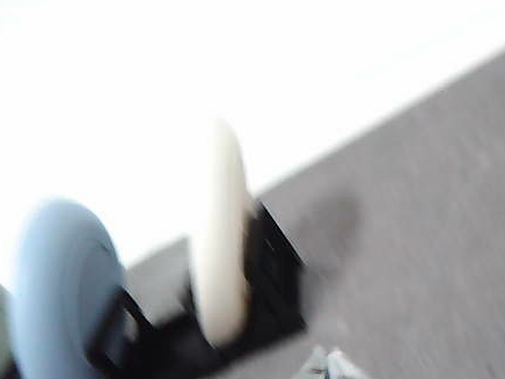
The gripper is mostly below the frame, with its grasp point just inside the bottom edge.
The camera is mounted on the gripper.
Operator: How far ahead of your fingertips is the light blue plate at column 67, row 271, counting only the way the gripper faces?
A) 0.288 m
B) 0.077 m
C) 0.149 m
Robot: A
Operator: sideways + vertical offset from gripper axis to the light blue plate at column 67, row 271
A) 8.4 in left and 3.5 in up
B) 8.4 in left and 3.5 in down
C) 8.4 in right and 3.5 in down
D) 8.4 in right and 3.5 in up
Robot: B
